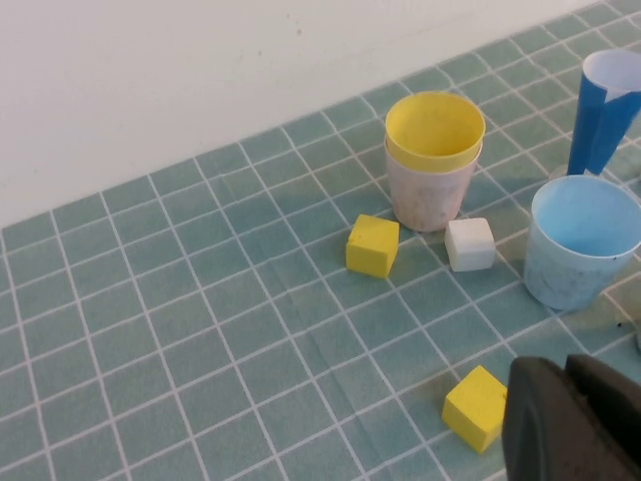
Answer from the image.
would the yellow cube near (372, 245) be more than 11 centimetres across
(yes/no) No
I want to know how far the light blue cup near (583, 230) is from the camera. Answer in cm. 48.1 centimetres
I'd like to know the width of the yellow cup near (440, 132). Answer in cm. 7.7 centimetres
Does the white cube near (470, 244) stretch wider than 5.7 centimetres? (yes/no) No
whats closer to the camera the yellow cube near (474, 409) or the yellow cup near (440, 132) The yellow cube
